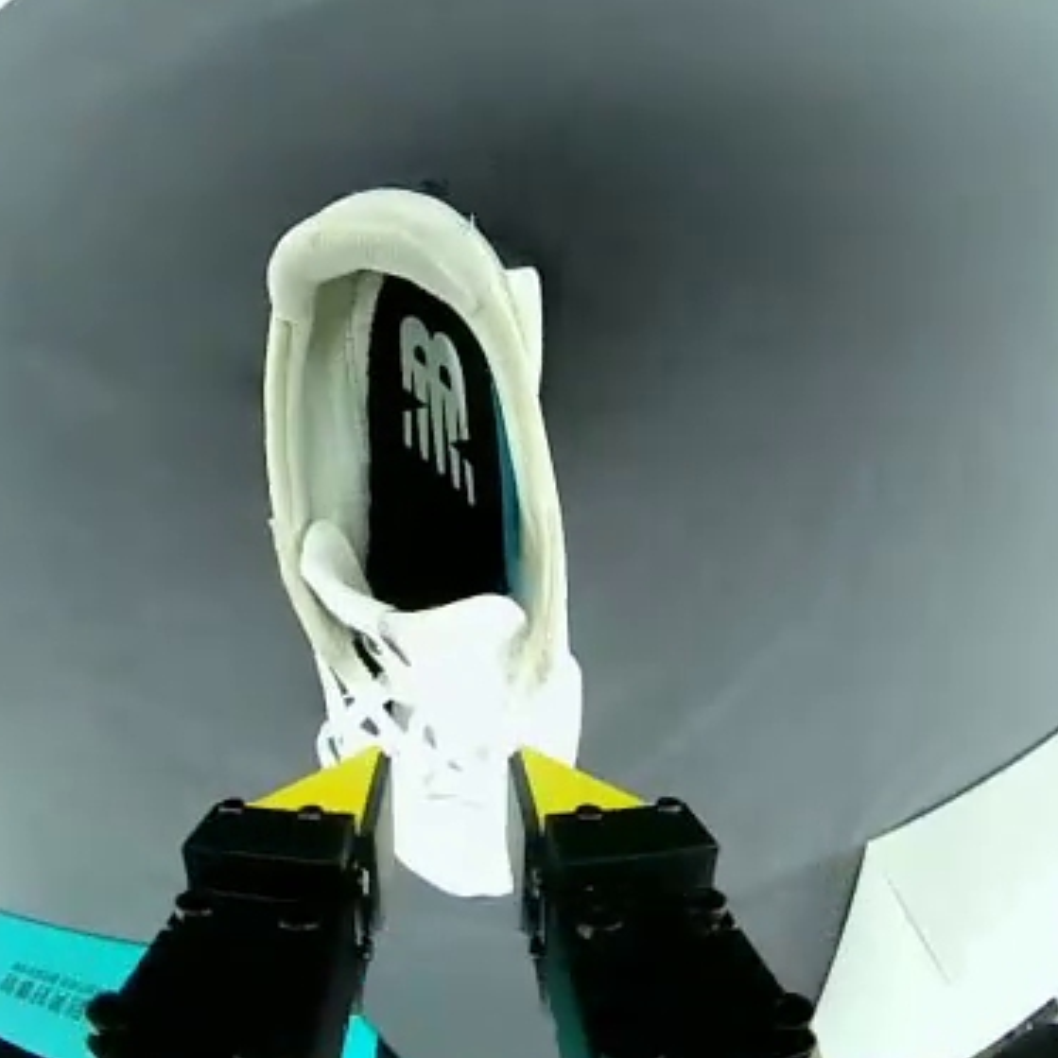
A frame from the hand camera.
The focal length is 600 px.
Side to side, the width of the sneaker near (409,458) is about 8.0 centimetres.
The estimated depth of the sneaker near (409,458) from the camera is 20.1 centimetres.
